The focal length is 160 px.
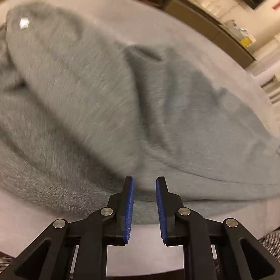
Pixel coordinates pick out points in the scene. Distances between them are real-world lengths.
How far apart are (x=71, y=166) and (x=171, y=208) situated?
12.2cm

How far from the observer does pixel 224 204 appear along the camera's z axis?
239mm

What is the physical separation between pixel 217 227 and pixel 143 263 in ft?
0.47

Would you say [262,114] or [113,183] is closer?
[113,183]

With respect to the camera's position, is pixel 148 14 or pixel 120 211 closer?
pixel 120 211

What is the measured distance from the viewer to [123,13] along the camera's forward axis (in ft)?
1.08

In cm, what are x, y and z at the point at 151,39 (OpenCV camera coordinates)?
(2.7, -24.6, 32.5)

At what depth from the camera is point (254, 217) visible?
0.901 feet

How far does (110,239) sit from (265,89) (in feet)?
7.60

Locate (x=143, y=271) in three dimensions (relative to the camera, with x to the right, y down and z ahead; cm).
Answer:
(0.3, 16.8, 14.9)

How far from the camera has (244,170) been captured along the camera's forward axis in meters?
0.29

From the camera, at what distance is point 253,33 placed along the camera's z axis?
1.20m

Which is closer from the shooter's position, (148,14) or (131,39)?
(131,39)

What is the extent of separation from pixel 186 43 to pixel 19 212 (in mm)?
534

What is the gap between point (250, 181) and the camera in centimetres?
29.2

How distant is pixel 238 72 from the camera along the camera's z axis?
52.0 cm

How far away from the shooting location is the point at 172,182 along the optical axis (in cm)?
20.1
